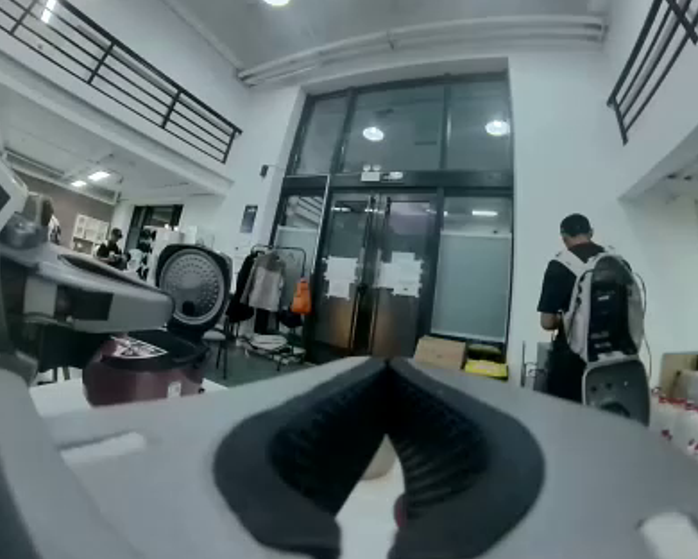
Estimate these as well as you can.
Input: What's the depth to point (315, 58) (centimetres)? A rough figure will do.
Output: 355 cm
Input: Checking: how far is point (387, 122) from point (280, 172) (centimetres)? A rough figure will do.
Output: 190 cm
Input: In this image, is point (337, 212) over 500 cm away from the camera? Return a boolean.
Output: false
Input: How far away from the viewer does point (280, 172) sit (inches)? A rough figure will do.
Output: 163 in
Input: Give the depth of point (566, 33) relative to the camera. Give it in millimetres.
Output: 1854 mm
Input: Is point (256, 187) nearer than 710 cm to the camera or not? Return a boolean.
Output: true
